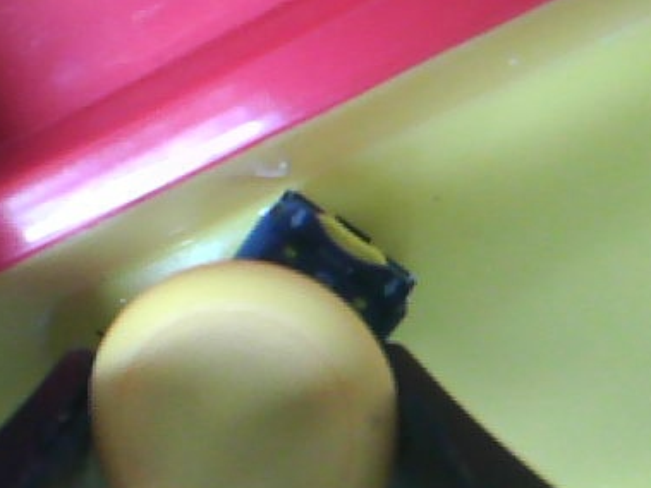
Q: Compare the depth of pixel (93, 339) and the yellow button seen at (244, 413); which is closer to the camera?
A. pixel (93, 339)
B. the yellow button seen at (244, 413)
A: B
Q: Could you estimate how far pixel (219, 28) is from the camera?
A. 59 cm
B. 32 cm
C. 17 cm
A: C
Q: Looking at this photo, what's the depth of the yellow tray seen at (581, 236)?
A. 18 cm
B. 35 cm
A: A
